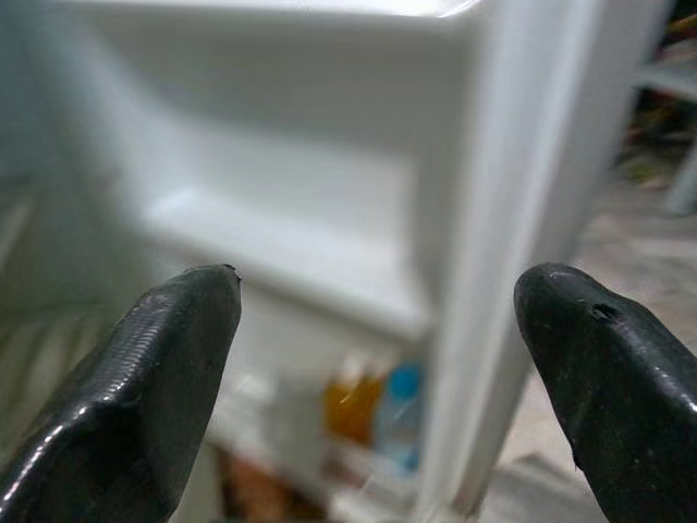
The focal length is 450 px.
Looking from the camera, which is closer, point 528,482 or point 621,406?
point 621,406

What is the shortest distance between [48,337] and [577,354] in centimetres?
56.6

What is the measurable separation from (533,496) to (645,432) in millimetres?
920

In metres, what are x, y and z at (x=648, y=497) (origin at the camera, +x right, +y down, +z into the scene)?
(0.043, 0.034, 0.063)

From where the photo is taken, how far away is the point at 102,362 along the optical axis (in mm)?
61

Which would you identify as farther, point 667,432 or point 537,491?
point 537,491

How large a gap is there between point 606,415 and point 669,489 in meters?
0.012

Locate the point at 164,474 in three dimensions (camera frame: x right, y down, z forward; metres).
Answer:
(-0.029, 0.033, 0.067)

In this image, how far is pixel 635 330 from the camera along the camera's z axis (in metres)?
0.068

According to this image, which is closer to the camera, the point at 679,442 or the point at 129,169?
the point at 679,442

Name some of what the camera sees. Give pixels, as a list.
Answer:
- orange bottle (351,406)
- blue-capped bottle (402,402)

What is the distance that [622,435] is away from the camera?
0.221ft

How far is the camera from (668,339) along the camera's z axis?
67 millimetres

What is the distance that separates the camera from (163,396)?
0.213 feet

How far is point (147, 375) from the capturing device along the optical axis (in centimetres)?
6.1

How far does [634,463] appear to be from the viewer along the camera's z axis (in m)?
0.066

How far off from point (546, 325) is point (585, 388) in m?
0.016

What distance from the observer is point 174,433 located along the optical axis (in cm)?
7.0
